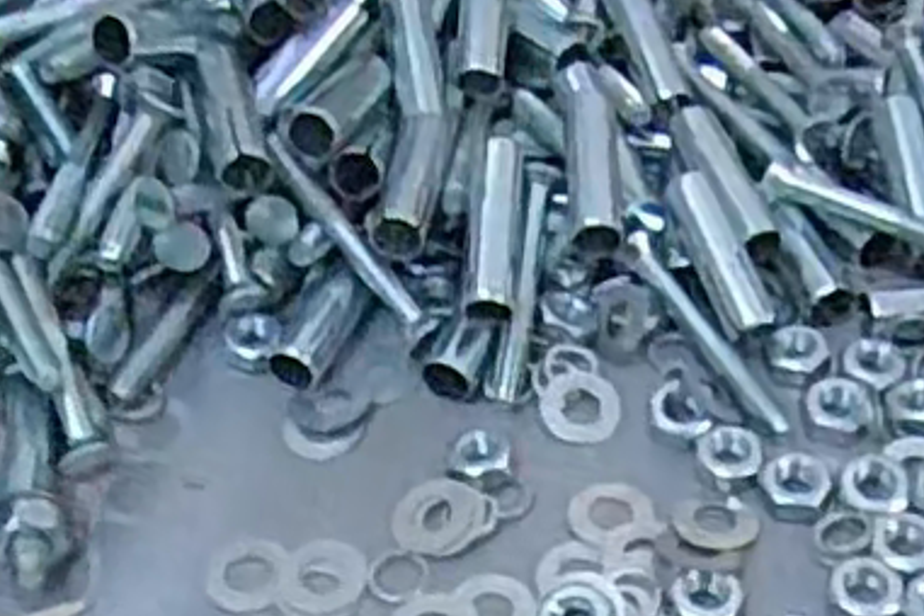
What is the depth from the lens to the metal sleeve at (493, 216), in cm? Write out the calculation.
Edges: (500, 135), (488, 316)
Actual size parallel to the image plane ≈ 3.8 cm
Apparent size = √((500 - 488)² + (316 - 135)²) = 181 px
Focal length ≈ 1450 px
Depth = focal length · actual size / apparent size = 1450 · 3.8 / 181 = 30.4 cm
